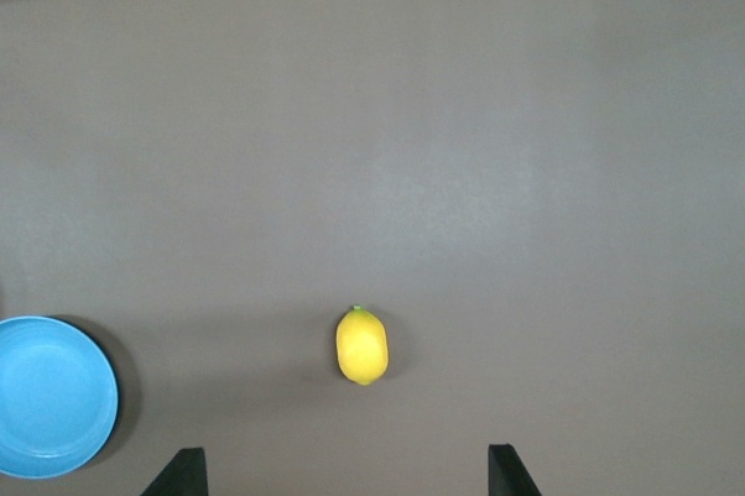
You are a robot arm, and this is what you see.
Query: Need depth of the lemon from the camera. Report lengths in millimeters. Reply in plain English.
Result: From the lens, the lemon is about 541 mm away.
